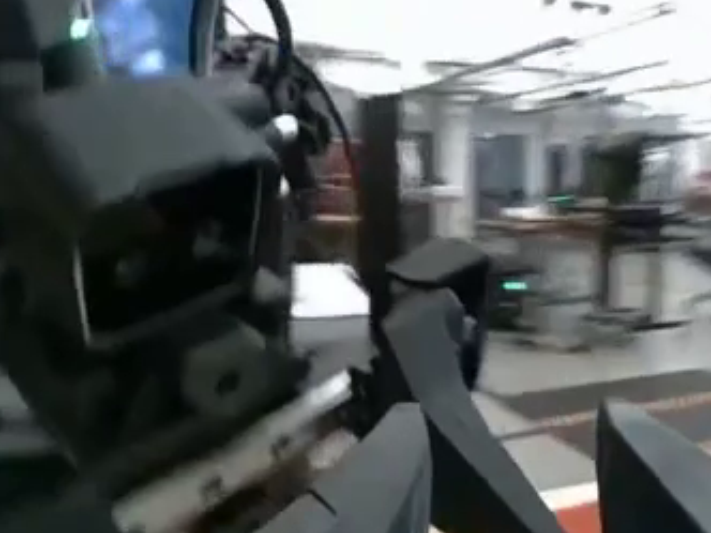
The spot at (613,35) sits 4.6 metres from the camera.
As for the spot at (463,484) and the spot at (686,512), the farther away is the spot at (463,484).
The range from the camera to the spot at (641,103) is 4.6 metres.
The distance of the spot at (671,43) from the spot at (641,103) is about 0.4 metres.
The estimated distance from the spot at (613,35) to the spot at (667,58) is 0.4 metres.
